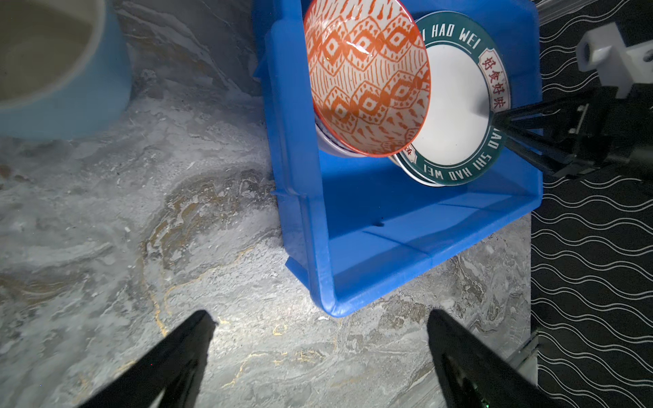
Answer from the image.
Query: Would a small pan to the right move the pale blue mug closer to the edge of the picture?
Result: yes
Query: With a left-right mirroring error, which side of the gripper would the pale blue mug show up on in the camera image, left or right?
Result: right
